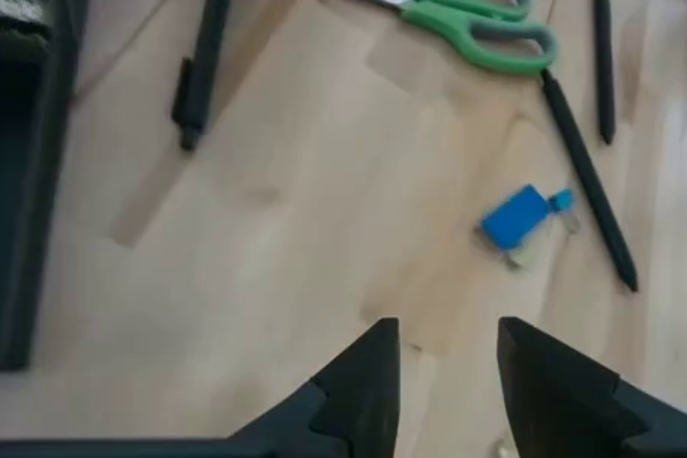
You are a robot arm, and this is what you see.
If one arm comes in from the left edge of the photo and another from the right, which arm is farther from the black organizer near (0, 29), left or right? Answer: right
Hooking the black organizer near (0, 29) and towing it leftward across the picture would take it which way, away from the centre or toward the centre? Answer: away from the centre
